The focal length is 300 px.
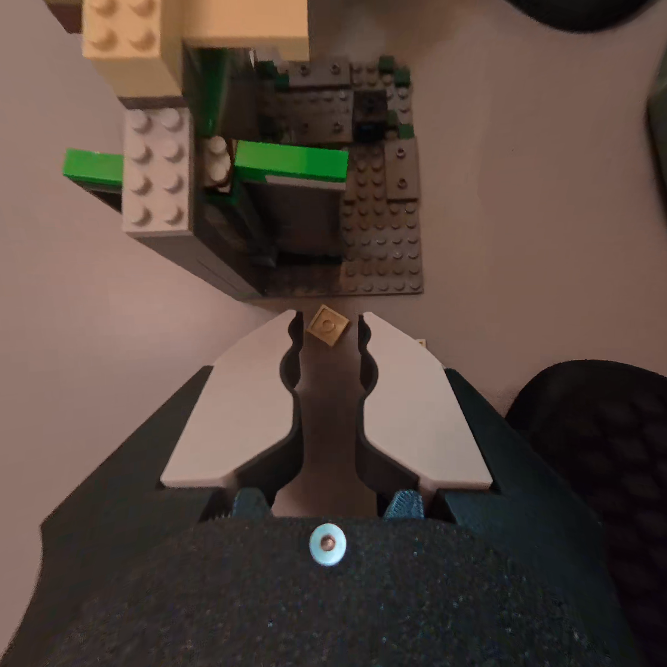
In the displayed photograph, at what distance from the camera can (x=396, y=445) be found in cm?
7.0

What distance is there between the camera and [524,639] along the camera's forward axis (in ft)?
0.130

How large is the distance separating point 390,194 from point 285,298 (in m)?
0.076

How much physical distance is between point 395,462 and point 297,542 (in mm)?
27

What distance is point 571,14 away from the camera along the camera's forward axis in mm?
165

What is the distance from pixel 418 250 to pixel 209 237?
0.353ft

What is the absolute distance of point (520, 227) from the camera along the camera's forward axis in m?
0.161

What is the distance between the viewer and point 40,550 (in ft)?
0.474

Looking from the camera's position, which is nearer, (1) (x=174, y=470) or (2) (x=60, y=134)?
(1) (x=174, y=470)

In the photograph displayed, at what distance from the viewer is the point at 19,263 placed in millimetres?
158

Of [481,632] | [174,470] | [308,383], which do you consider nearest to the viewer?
[481,632]

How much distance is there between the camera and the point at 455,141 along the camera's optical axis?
0.166 m

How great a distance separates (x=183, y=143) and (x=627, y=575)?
8.86 inches

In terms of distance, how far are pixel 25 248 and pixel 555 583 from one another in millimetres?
242

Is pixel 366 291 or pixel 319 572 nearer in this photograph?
pixel 319 572

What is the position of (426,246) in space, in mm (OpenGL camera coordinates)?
(50, 46, -161)

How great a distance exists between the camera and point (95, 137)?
166mm

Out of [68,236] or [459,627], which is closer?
[459,627]

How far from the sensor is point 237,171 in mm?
89

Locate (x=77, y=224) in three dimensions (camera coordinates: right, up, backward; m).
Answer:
(-0.136, 0.058, -0.161)

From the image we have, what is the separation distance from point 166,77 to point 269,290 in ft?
0.307

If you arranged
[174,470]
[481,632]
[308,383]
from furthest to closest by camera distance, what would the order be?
1. [308,383]
2. [174,470]
3. [481,632]

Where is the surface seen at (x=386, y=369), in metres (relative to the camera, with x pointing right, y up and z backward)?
(0.017, -0.011, -0.093)
